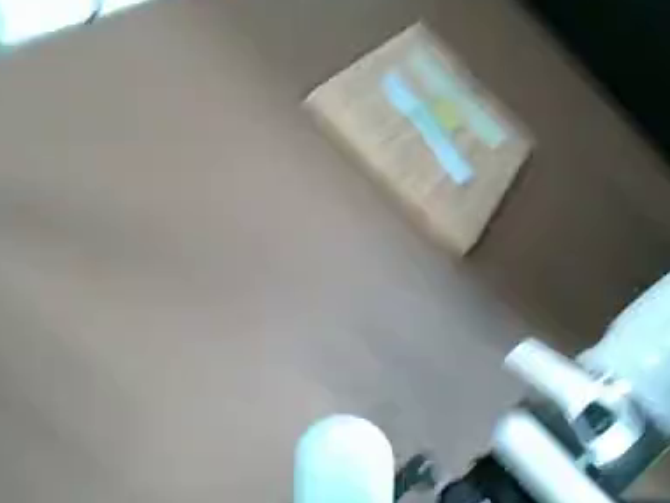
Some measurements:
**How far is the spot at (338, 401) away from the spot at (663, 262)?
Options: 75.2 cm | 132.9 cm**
75.2 cm

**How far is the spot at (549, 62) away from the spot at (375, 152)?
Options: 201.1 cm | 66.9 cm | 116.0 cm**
66.9 cm

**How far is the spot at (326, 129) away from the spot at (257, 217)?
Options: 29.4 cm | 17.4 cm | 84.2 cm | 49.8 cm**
17.4 cm

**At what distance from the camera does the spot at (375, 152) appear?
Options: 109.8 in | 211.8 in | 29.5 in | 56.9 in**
29.5 in

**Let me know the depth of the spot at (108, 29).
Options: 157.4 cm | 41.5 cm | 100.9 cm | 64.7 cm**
64.7 cm

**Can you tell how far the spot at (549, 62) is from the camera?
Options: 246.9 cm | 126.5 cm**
126.5 cm

